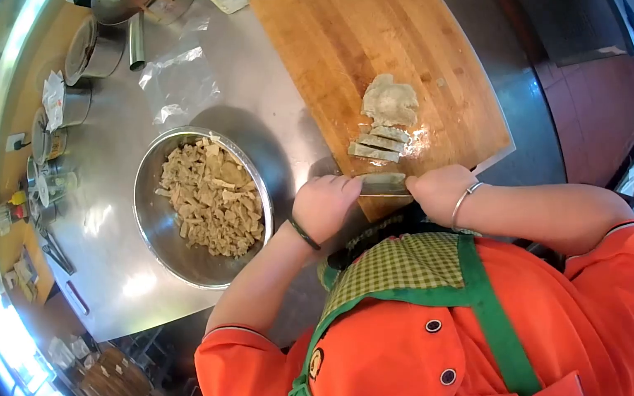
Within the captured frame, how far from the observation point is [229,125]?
44.6cm

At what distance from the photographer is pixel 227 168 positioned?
401mm

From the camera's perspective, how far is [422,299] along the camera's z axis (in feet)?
0.59

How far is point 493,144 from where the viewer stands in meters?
0.38

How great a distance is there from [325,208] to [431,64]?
0.31 m

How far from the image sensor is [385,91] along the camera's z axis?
366 mm

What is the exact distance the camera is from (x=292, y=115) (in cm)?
65.0

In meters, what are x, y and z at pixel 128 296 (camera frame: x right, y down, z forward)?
(-1.691, 0.879, 1.657)

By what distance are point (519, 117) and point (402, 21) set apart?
1368 mm

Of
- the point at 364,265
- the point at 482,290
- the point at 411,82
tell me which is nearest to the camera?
the point at 482,290

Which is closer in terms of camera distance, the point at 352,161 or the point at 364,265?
the point at 364,265

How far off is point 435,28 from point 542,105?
1.38m

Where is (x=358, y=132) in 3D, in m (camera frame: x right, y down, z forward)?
(0.067, -0.106, 0.403)

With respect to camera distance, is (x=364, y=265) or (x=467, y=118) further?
(x=467, y=118)

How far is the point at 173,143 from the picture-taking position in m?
0.40

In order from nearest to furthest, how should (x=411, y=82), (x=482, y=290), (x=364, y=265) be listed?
(x=482, y=290) → (x=364, y=265) → (x=411, y=82)

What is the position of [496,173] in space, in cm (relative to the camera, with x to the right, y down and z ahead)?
(118.1, -15.2, 136.7)

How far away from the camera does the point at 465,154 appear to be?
392 millimetres

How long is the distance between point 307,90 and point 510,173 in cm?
157.5

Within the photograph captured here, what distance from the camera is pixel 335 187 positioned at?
1.085 ft

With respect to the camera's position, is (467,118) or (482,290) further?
(467,118)

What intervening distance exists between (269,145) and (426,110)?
0.979ft

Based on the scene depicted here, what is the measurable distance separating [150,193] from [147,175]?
36 millimetres
